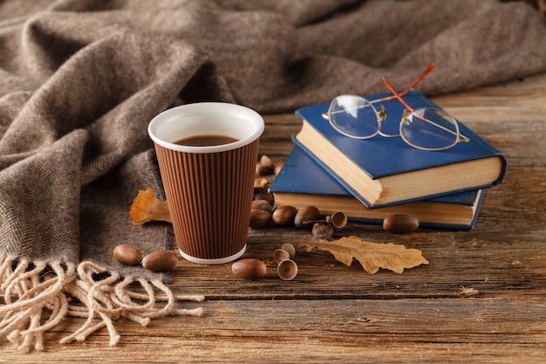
To grasp the acorn at (249,269), the gripper must open about 1.5 centimeters.
In reality, between the brown paper coffee cup and the acorn at (249,269), the bigger object is the brown paper coffee cup.
The estimate for the length of the eyeglass lens at (430,129) is 4.8 centimeters.
In the comparison between the brown paper coffee cup and the eyeglass lens at (430,129), the closer to the camera is the brown paper coffee cup.
